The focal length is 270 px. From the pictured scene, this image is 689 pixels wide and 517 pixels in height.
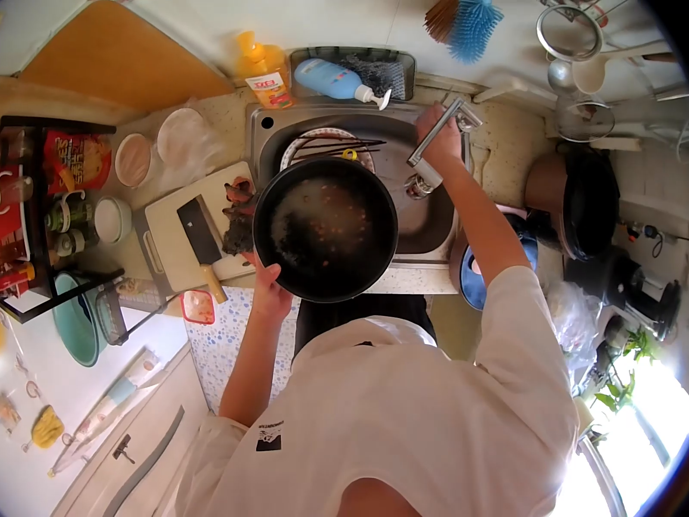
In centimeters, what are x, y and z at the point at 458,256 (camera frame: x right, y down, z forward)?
(30.2, -0.4, 66.1)

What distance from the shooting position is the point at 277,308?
1.478 ft

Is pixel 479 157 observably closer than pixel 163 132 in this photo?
No

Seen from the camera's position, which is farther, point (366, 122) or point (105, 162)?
point (366, 122)

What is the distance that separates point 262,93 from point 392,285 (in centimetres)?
54.9

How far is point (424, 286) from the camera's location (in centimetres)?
68.5

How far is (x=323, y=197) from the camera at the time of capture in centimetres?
51.2

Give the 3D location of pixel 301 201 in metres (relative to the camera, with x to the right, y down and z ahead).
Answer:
(-0.086, -0.114, 0.520)

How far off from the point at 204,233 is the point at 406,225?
0.596 m

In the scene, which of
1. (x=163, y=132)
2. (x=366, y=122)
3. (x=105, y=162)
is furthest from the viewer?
(x=366, y=122)

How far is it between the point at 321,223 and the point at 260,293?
197mm

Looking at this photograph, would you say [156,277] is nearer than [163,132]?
No

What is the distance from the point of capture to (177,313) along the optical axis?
1.317 m

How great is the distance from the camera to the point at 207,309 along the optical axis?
1462 mm

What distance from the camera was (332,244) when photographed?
21.42 inches

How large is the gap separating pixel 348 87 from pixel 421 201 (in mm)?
466

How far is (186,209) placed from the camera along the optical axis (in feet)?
2.020

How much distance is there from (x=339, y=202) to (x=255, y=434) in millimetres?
424

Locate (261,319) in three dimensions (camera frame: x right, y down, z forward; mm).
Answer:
(-142, 106, 433)

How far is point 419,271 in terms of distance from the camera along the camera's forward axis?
2.223 feet

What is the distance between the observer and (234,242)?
58.1 centimetres

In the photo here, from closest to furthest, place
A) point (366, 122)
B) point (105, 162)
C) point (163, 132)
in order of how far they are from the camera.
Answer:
point (163, 132), point (105, 162), point (366, 122)

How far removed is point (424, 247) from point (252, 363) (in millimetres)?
643
